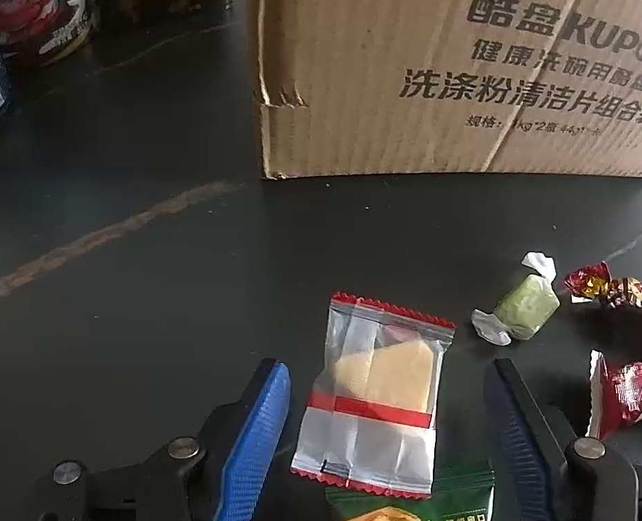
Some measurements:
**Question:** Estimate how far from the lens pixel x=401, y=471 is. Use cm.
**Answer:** Pixel x=401, y=471 has a depth from the camera of 11.1cm.

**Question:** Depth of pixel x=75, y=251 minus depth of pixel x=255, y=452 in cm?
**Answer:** From the viewpoint, pixel x=75, y=251 is farther than pixel x=255, y=452 by approximately 7.1cm.

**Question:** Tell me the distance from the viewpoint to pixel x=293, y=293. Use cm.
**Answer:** The distance between the lens and pixel x=293, y=293 is 15.6cm.

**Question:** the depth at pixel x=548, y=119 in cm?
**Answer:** Pixel x=548, y=119 is at a depth of 15.5cm.

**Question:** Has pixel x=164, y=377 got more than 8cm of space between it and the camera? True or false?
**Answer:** true

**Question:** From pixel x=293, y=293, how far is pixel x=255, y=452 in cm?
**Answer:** From pixel x=293, y=293 to pixel x=255, y=452 it is 7.3cm.

